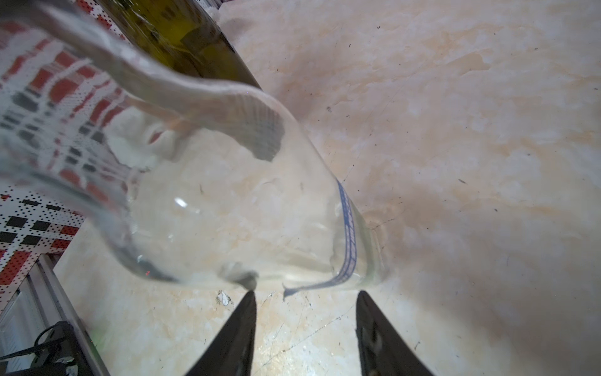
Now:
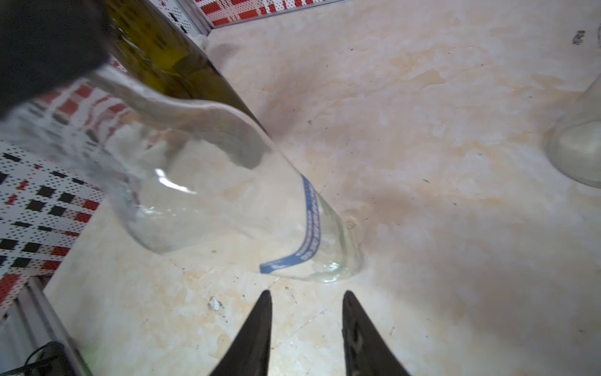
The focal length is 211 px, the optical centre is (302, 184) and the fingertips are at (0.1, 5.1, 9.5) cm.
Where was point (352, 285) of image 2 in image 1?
[373, 292]
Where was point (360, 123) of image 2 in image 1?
[387, 112]
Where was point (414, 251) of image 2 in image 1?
[446, 260]
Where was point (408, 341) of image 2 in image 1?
[435, 359]
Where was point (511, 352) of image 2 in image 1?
out of view
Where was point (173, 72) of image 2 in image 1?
[182, 48]
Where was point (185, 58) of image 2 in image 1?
[196, 30]
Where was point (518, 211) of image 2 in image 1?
[574, 223]
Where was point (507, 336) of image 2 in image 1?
[554, 364]
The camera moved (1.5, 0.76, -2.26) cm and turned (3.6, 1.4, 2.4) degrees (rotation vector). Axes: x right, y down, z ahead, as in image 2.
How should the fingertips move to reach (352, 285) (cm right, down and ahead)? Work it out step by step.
In image 1: (373, 292)
Lens distortion: small
Without the rotation = (373, 292) rotated by (-3.6, -1.4, -2.4) degrees = (374, 305)
Parallax in x = 374 − 352 = 22 px
Pixels from centre = 374 − 302 = 72 px
Depth = (focal length × move right − pixels from centre × move ahead) ÷ parallax = (211 × 1.5 − 72 × (-2.26)) ÷ 22 = (316.5 − (-162.72)) ÷ 22 = 479.22 ÷ 22 = 21.8 cm
Right of the camera ≈ 5.2 cm
Down from the camera ≈ 9.7 cm
From the fingertips = (right, down, depth) − fingertips = (5.2, 9.7, 21.8) − (0.1, 5.1, 9.5) = (5.1, 4.6, 12.3) cm
If I closed now, would that point be between the fingertips? no
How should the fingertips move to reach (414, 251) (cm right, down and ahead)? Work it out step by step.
In image 1: (446, 260)
Lens distortion: small
Without the rotation = (446, 260) rotated by (-3.6, -1.4, -2.4) degrees = (445, 268)
Parallax in x = 445 − 414 = 31 px
Pixels from centre = 445 − 302 = 143 px
Depth = (focal length × move right − pixels from centre × move ahead) ÷ parallax = (211 × 1.5 − 143 × (-2.26)) ÷ 31 = (316.5 − (-323.18)) ÷ 31 = 639.68 ÷ 31 = 20.6 cm
Right of the camera ≈ 11.0 cm
Down from the camera ≈ 6.1 cm
From the fingertips = (right, down, depth) − fingertips = (11.0, 6.1, 20.6) − (0.1, 5.1, 9.5) = (10.9, 1.0, 11.1) cm
If I closed now, would that point be between the fingertips? no
